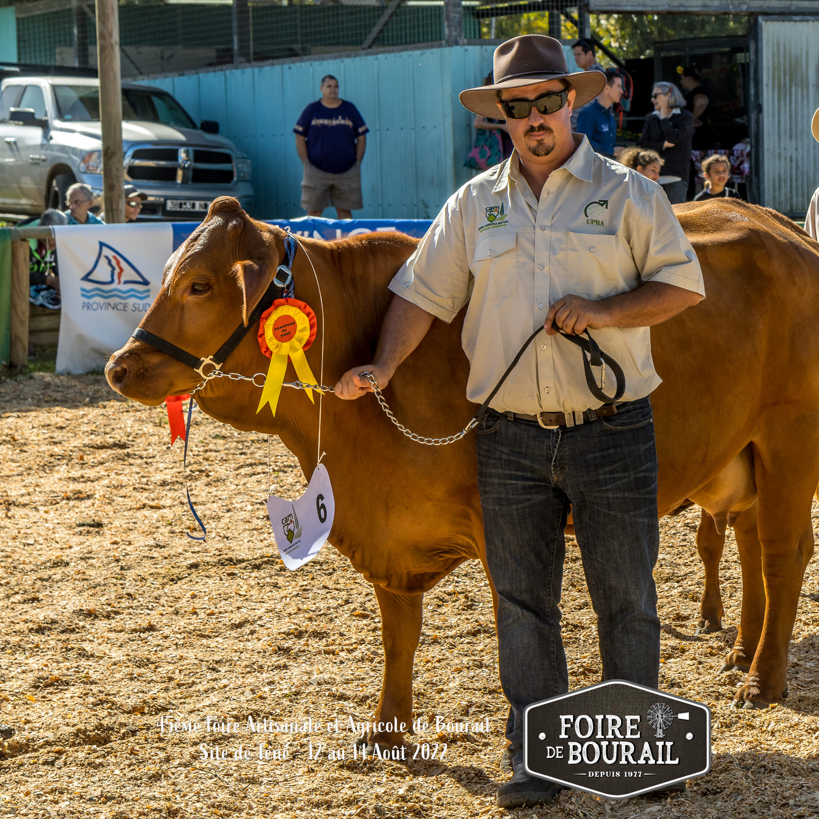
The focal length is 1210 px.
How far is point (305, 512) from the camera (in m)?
3.709
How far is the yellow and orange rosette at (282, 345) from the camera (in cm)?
371.9
